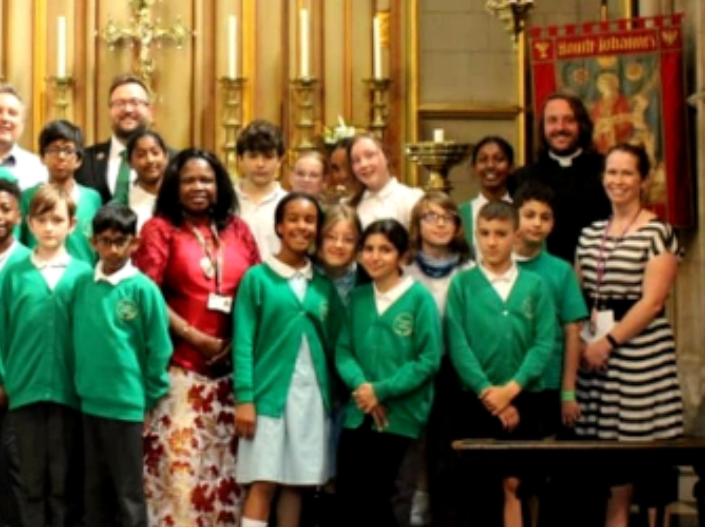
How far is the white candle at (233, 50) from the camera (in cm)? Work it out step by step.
Endpoints: (232, 14), (232, 79)
Physical span ~ 34.1 cm
Span in pixels = 79 - 14 = 65 px
Focal length ~ 1650 px
Depth = focal length * physical span / span in pixels = 1650 * 34.1 / 65 = 865.6 cm
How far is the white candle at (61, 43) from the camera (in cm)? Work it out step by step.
Endpoints: (62, 15), (61, 79)
Physical span ~ 33.3 cm
Span in pixels = sqrt((62 - 61)**2 + (79 - 15)**2) = 64 px
Depth = focal length * physical span / span in pixels = 1650 * 33.3 / 64 = 858.5 cm
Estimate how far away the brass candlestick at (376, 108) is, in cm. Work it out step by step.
Endpoints: (380, 77), (378, 138)
Physical span ~ 31.7 cm
Span in pixels = sqrt((380 - 378)**2 + (138 - 77)**2) = 61 px
Depth = focal length * physical span / span in pixels = 1650 * 31.7 / 61 = 857.5 cm
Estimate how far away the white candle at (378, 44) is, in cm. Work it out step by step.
Endpoints: (378, 16), (378, 80)
Physical span ~ 33.6 cm
Span in pixels = 80 - 16 = 64 px
Depth = focal length * physical span / span in pixels = 1650 * 33.6 / 64 = 866.2 cm
